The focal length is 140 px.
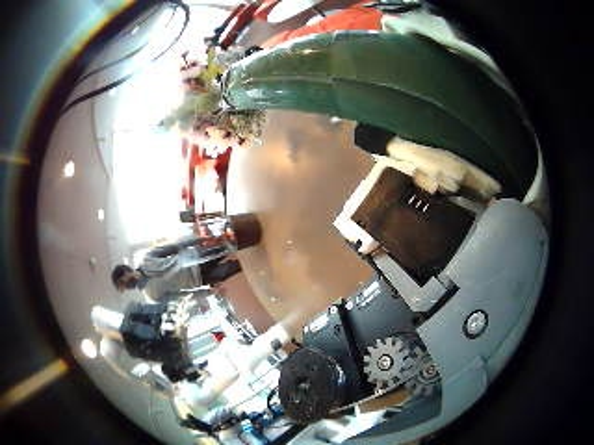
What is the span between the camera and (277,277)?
426 mm

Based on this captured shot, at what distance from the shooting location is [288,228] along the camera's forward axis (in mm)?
352

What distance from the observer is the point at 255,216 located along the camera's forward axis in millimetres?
447

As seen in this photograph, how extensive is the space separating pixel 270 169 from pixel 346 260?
292 millimetres

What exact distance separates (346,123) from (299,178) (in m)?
0.146

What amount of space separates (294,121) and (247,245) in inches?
14.70

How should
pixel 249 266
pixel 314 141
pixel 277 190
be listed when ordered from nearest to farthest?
pixel 314 141
pixel 277 190
pixel 249 266

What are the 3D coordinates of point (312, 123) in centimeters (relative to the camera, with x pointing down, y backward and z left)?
(-19.7, -25.1, -4.1)

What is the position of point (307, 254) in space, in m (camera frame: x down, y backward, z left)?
(0.084, -0.322, -0.034)

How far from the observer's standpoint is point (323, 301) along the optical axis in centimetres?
30.9

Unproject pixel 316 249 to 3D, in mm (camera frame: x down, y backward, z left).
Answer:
(66, -302, -52)

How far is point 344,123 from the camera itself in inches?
8.20

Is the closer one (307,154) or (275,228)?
(307,154)

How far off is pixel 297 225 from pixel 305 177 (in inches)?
4.38

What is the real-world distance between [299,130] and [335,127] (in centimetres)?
8.6

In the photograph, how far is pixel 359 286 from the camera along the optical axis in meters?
0.242

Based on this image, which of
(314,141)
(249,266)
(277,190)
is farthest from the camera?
(249,266)

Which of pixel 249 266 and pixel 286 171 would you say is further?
pixel 249 266

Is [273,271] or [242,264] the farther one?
[242,264]

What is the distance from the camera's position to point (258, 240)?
452 mm

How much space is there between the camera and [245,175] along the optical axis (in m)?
0.457

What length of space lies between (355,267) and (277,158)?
12.08 inches

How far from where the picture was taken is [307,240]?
0.316m
